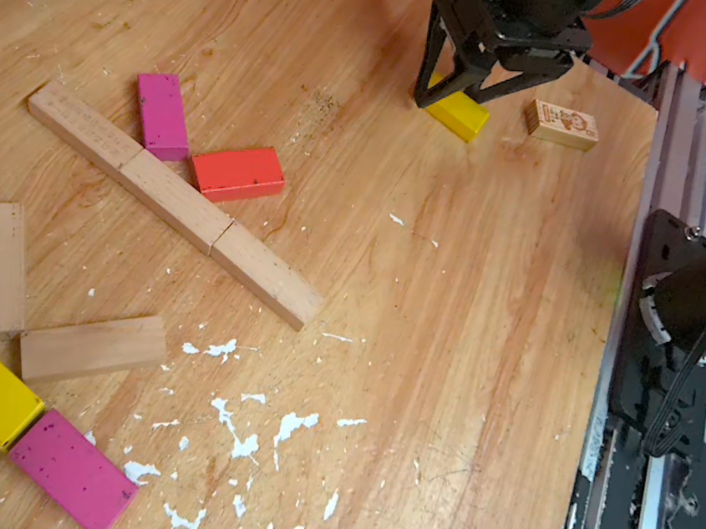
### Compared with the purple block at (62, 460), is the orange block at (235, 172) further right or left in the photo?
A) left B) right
B

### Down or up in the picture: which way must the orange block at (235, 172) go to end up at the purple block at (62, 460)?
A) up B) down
B

